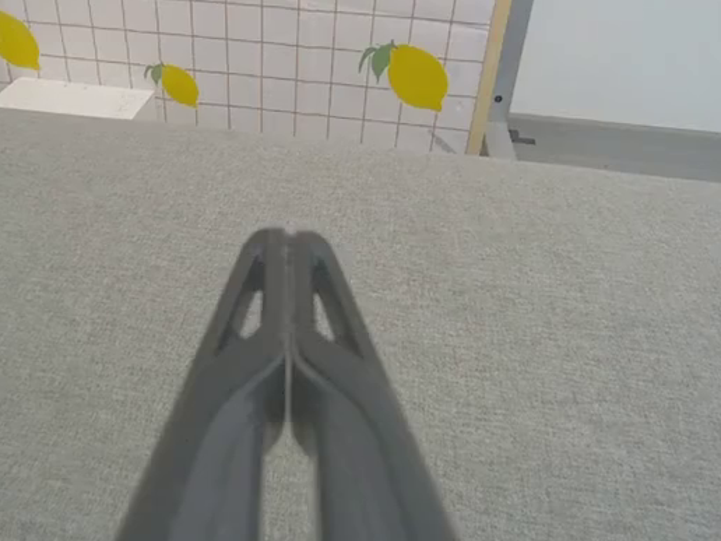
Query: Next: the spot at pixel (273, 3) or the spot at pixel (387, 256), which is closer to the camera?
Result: In this photo, of the spot at pixel (273, 3) and the spot at pixel (387, 256), the one closer to the camera is the spot at pixel (387, 256).
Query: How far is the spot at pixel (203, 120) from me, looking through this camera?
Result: In camera coordinates, the spot at pixel (203, 120) has a depth of 38.4 inches.
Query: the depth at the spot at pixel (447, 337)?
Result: The spot at pixel (447, 337) has a depth from the camera of 11.9 inches.
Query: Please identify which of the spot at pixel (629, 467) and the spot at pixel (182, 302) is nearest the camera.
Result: Of the spot at pixel (629, 467) and the spot at pixel (182, 302), the lower depth value goes to the spot at pixel (629, 467).
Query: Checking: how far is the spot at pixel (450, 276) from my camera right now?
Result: The spot at pixel (450, 276) lies at roughly 13.2 inches from the camera.
